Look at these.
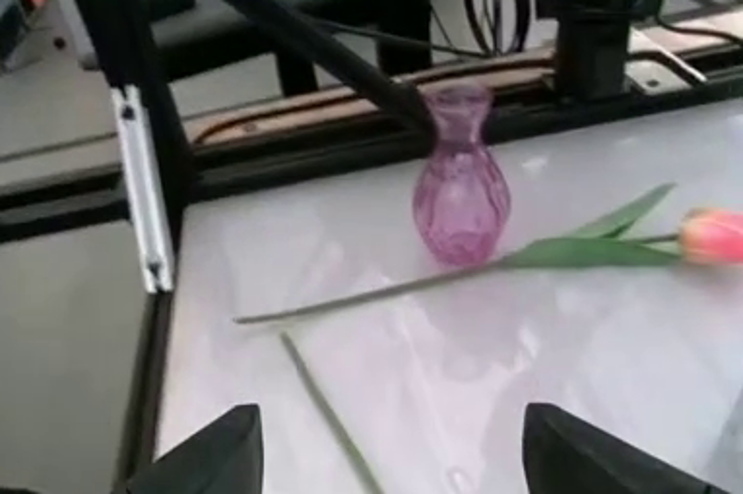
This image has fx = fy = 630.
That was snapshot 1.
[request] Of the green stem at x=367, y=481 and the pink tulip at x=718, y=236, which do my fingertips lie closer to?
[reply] the green stem
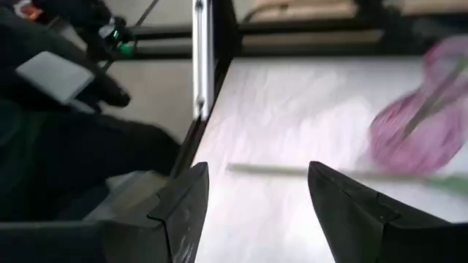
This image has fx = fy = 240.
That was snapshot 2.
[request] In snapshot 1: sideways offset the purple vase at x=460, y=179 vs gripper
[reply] right by 6.3 centimeters
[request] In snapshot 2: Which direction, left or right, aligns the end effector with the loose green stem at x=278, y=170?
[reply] right
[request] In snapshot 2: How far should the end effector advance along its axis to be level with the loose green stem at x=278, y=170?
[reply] about 10.7 centimeters
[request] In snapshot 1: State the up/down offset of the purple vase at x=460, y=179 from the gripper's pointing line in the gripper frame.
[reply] up by 0.7 centimeters
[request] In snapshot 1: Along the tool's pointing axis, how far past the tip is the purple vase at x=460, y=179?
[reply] about 28.9 centimeters
